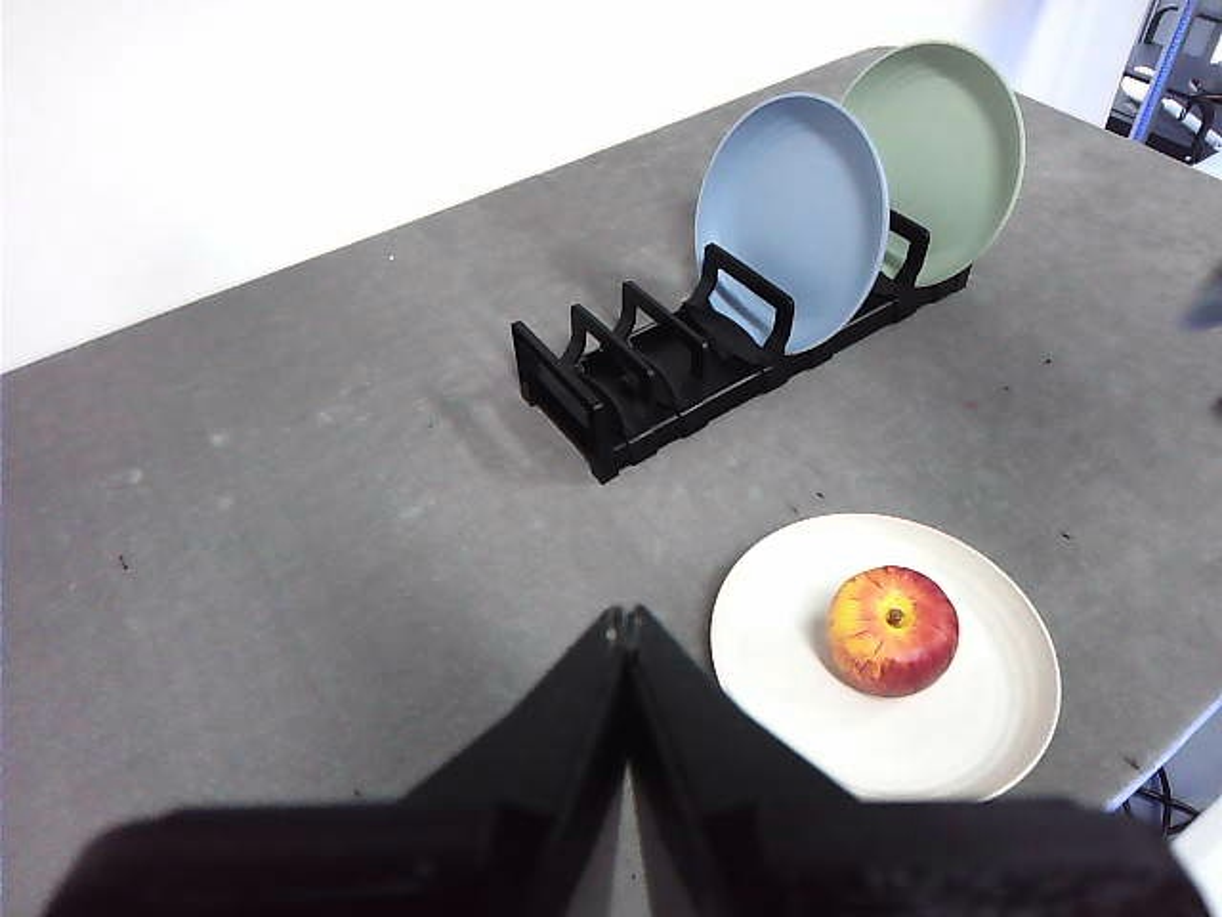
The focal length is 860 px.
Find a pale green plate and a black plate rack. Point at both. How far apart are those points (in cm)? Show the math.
Pale green plate: at (940, 115), depth ≈ 72.8 cm
Black plate rack: at (655, 381), depth ≈ 63.9 cm
Difference in the image plane ≈ 33.2 cm
Depth difference = 72.8 − 63.9 = 8.9 cm
Total distance = √(difference in the image plane² + depth difference²) = √(33.2² + 8.9²) = 34.4 cm
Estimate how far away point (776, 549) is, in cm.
58.1
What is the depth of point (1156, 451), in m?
0.644
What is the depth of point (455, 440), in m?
0.680
